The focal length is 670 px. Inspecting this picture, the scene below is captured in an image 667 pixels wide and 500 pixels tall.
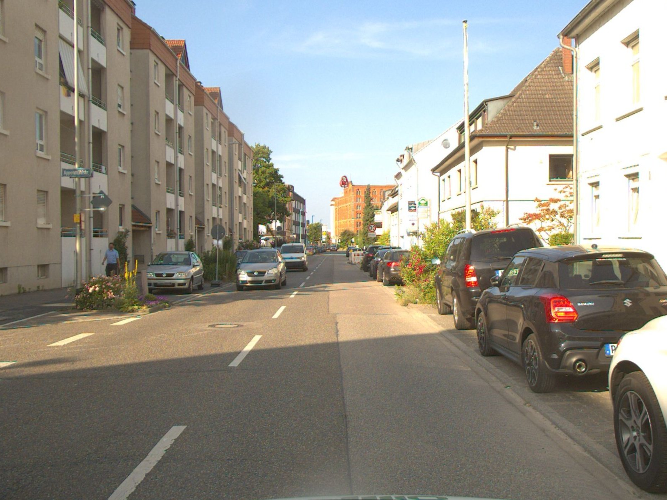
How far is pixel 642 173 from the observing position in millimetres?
16342

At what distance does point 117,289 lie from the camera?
17465 mm

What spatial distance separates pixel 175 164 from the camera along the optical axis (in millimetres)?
44527

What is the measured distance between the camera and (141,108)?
3832cm

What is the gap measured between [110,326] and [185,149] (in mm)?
35623

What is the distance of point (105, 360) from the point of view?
368 inches

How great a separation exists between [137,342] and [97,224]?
73.5 feet

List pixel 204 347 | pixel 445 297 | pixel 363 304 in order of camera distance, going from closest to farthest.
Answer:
1. pixel 204 347
2. pixel 445 297
3. pixel 363 304

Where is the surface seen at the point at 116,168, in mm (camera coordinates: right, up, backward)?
(-10336, 3688, -32408)

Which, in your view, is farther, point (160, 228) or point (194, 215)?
point (194, 215)

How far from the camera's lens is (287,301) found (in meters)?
18.9

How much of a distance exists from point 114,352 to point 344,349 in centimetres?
339

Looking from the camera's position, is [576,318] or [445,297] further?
[445,297]

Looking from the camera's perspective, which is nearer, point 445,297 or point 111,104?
point 445,297

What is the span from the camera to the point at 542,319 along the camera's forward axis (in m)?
6.79

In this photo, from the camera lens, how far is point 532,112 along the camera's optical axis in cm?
3612

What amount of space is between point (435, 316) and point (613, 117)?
26.1 ft

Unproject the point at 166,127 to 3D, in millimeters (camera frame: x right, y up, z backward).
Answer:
(-10808, 7603, -44128)

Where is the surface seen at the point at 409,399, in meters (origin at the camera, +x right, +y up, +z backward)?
(0.76, -1.43, -6.76)

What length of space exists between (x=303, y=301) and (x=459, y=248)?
7257mm

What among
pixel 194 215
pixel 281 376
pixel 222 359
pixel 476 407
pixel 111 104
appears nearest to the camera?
pixel 476 407

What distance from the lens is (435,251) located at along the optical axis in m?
17.9

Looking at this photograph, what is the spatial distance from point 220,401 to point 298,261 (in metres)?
37.1
